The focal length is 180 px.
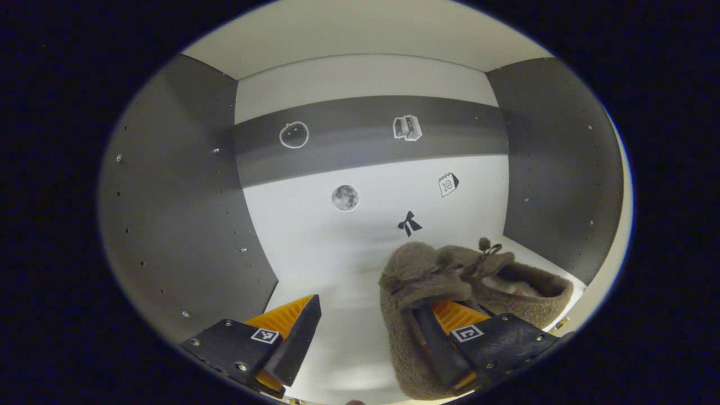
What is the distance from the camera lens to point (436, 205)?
27.1 cm

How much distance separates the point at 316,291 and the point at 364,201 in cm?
18.3

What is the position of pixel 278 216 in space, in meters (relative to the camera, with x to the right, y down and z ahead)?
(-0.126, 0.021, 0.255)

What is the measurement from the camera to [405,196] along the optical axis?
262 millimetres

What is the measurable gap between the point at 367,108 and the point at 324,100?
0.063 metres

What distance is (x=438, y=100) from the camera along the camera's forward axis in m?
0.223

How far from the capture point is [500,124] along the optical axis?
0.237 meters

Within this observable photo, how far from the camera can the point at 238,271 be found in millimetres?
187

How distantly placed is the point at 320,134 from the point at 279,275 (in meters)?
0.282

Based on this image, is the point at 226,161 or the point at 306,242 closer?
the point at 226,161

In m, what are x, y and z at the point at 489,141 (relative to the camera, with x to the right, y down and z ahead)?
(0.236, -0.130, 0.247)

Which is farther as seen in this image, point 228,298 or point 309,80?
point 309,80

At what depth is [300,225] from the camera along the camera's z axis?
26.2cm

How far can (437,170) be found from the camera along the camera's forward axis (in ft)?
0.837

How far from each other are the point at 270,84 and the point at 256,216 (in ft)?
0.802

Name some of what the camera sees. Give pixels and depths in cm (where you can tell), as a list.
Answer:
- shoe cabinet (185,225)
- back panel (370,185): 25.4 cm
- brown fuzzy shoe (419,281)

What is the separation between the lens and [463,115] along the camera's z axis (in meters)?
0.232
